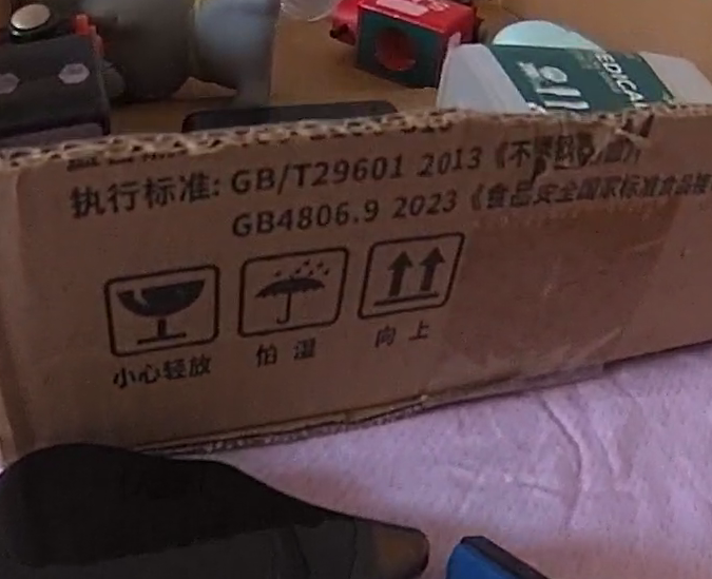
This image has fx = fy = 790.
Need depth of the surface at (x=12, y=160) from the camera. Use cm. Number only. 10.7
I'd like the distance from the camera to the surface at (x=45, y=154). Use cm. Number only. 10.9
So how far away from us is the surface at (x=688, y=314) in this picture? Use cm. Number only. 20.0
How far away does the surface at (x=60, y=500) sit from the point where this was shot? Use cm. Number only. 13.6
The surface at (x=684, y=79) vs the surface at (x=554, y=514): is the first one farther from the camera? yes
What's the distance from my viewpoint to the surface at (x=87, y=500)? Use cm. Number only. 13.7
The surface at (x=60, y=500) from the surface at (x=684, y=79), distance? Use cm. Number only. 20.7
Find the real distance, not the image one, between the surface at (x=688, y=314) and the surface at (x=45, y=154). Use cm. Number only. 16.5
